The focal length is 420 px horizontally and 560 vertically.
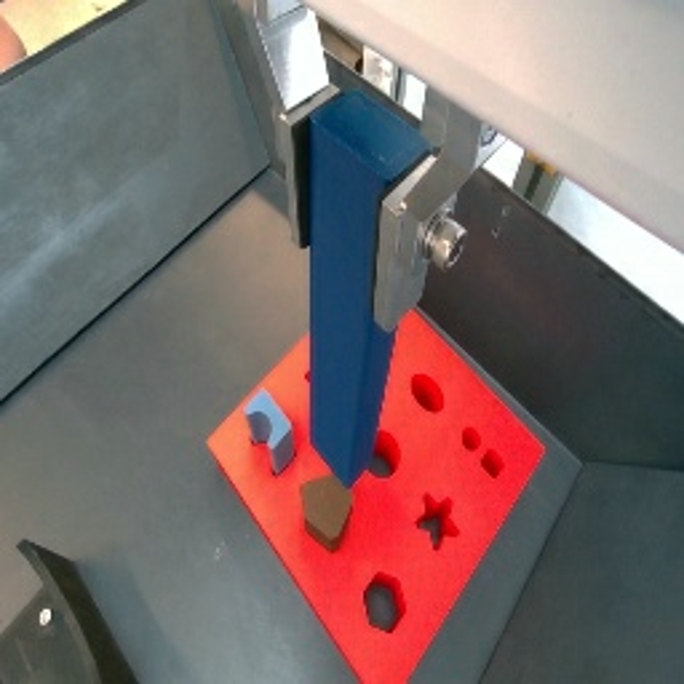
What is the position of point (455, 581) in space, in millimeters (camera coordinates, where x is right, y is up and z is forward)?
(102, -152, 350)

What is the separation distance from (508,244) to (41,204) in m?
0.511

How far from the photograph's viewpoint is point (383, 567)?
0.354 m

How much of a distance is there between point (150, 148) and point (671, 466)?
2.051 feet

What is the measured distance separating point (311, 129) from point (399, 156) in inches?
1.16

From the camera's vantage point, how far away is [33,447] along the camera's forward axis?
1.446 feet

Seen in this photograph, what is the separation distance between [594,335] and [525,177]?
13.9 cm

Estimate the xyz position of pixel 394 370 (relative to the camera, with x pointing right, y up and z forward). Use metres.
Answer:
(0.061, -0.022, 0.428)

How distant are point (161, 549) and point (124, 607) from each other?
48mm

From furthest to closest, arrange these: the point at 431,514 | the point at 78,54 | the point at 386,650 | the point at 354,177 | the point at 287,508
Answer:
the point at 78,54 → the point at 431,514 → the point at 287,508 → the point at 386,650 → the point at 354,177

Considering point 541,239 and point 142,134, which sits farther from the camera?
point 142,134

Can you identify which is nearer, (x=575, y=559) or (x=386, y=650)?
(x=386, y=650)

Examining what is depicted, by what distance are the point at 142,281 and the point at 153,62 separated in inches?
8.21

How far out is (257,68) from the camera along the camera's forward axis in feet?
1.817

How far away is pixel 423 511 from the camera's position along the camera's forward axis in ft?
1.225

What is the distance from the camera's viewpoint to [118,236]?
50.8 centimetres

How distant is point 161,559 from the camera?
1.312 feet

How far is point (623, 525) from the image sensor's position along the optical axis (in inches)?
14.80

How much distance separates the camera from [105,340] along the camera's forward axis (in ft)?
1.617

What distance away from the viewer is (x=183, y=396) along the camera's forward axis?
1.530ft

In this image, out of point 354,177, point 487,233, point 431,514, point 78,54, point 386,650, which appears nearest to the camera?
point 354,177

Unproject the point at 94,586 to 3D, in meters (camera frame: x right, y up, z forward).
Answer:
(-0.226, -0.174, 0.390)

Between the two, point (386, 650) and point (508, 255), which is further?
point (508, 255)
